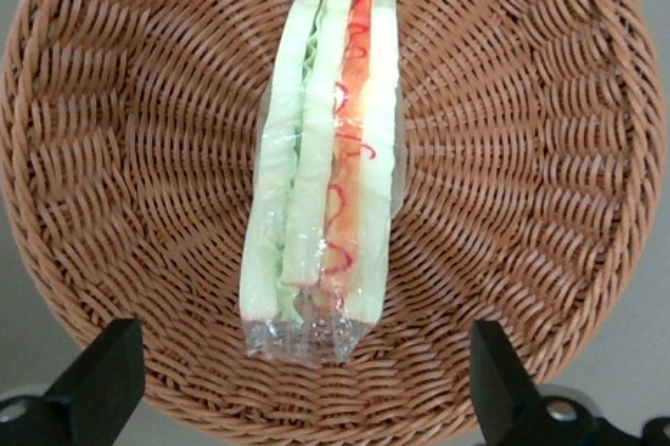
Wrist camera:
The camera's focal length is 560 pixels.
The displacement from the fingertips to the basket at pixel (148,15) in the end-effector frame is 0.086 meters left, 0.099 meters up and 0.125 meters forward.
